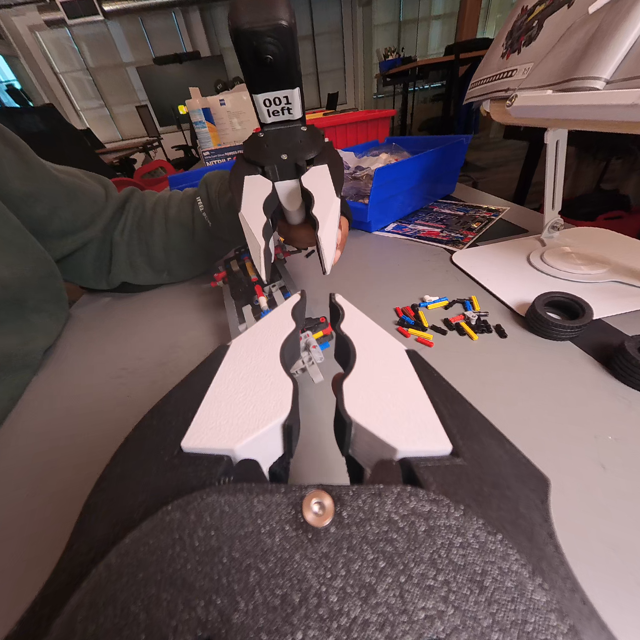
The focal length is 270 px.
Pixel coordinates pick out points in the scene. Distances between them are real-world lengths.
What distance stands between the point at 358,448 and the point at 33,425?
0.317 metres

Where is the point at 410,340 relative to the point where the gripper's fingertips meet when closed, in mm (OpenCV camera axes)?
(88, 35, 108)

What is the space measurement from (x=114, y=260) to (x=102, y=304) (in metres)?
0.078

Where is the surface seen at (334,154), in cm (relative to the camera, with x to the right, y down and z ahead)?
(1.3, -14.4, 23.5)

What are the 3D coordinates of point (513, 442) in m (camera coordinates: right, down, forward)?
(0.128, 0.081, 0.178)

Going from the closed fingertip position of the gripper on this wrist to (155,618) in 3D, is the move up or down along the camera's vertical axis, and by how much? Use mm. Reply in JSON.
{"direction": "down", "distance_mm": 57}

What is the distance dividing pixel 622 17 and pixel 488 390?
0.988ft

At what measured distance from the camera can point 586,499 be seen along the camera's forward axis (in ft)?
0.492

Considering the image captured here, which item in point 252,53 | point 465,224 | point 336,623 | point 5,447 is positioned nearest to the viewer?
point 336,623

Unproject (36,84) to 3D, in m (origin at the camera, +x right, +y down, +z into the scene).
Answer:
(-4.927, -4.093, 4.661)

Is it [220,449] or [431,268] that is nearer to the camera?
[220,449]

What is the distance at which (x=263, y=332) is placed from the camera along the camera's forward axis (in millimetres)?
102

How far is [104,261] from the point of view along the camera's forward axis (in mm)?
364

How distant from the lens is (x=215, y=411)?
0.072 metres

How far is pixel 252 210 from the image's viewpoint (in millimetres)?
214

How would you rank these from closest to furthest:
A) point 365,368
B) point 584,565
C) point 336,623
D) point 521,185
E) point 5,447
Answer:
point 336,623 → point 365,368 → point 584,565 → point 5,447 → point 521,185

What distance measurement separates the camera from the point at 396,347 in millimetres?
95

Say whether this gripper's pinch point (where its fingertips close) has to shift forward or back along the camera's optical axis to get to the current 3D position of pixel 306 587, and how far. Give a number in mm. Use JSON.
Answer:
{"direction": "back", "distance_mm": 112}

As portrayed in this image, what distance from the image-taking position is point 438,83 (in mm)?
3703

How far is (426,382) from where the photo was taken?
0.081 meters

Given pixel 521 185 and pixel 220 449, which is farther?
pixel 521 185

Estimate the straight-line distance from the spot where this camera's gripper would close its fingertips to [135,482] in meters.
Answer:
0.114

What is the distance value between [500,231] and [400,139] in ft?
1.179

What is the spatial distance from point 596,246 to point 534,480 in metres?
0.341

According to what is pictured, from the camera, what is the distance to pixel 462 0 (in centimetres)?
316.0

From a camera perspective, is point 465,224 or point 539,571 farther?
point 465,224

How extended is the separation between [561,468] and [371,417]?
17.5 cm
